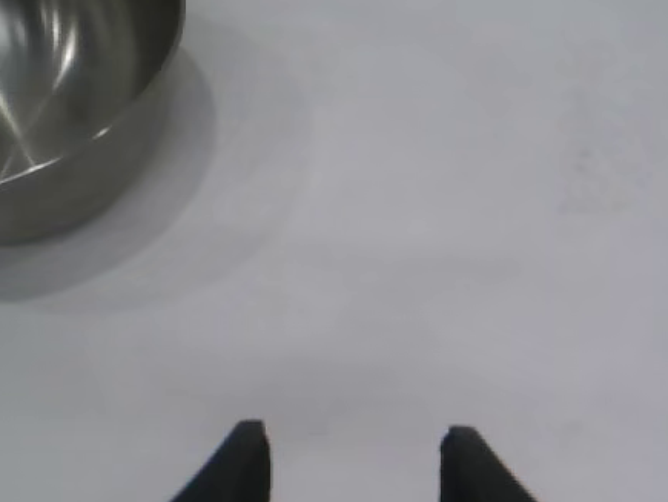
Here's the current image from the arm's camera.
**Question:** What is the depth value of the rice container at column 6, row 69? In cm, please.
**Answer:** Around 40.5 cm.

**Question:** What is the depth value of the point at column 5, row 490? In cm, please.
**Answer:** Around 29.3 cm.

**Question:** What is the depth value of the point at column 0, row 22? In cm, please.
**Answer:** Around 40.5 cm.

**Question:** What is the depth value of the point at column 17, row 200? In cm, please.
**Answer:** Around 29.9 cm.

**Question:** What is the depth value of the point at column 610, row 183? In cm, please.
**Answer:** Around 35.6 cm.

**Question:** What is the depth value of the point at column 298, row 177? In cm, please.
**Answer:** Around 36.7 cm.

